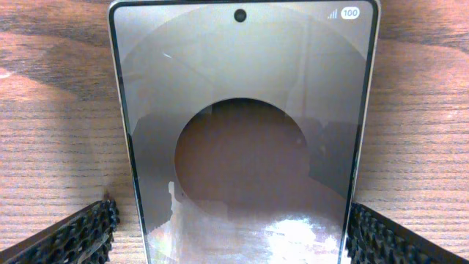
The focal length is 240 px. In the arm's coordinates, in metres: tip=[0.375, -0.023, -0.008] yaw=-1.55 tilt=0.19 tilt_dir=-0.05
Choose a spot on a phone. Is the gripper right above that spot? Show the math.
Phone: pixel (243, 72)
Where the gripper would land: (234, 216)
Error right in the image ≈ 0.002 m
Error up in the image ≈ 0.056 m
Image right, in the arm's axes = (cos(yaw), sin(yaw)) = (cos(-1.55), sin(-1.55)) = (0.021, -1.000)
Image up, in the arm's axes = (-sin(yaw), cos(yaw)) = (1.000, 0.021)
Move = error right × image right + error up × image up = 0.002 × (0.021, -1.000) + 0.056 × (1.000, 0.021) = (0.056, -0.001) m
New position = tip + move = (0.375, -0.023) + (0.056, -0.001) = (0.431, -0.024) m
Distance to move = √(0.056² + (-0.001)²) = 0.056 m
Lined up (within 0.02 m)? 0.056 ≥ 0.02, so no
